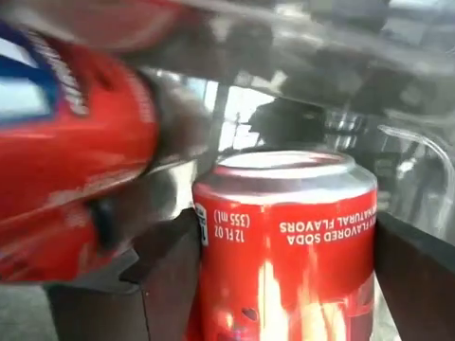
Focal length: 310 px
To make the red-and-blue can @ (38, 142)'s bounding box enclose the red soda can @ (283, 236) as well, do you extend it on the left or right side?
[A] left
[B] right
[B]
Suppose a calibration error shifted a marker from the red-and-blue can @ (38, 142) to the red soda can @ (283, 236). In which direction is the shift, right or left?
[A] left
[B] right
[B]
